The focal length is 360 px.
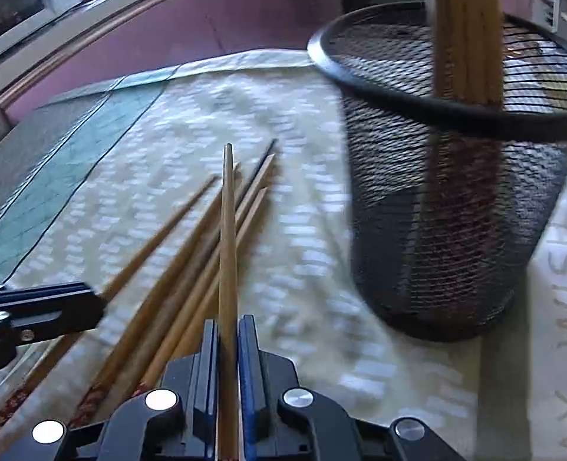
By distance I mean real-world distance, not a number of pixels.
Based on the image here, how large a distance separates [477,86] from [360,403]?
0.11 m

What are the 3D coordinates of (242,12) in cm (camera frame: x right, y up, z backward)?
(-11.9, 79.3, -114.1)

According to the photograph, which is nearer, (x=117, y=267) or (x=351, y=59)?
(x=351, y=59)

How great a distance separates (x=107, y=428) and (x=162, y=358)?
0.07m

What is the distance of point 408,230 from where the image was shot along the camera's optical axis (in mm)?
95

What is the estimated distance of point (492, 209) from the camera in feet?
0.25

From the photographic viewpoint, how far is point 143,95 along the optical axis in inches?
12.78

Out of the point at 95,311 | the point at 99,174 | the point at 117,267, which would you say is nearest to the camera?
the point at 95,311

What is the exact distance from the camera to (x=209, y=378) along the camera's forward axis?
0.09 m

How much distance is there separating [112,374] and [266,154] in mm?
149

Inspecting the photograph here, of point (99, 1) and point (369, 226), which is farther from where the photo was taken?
point (99, 1)

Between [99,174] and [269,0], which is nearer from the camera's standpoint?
[99,174]

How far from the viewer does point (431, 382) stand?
0.367ft

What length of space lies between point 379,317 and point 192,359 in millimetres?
74

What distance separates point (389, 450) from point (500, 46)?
0.391 ft

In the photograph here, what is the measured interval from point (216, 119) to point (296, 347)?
0.19 meters

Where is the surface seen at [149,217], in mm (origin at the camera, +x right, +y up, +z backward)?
(-78, 8, -201)

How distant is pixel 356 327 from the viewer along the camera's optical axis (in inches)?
5.24

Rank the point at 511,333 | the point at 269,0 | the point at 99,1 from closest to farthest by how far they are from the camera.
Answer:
1. the point at 511,333
2. the point at 99,1
3. the point at 269,0

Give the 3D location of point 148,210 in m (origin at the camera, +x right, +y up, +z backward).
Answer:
(-0.080, 0.013, -0.205)

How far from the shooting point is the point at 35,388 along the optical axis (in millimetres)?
132

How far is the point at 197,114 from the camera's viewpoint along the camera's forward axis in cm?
27.2

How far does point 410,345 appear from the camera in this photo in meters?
0.12
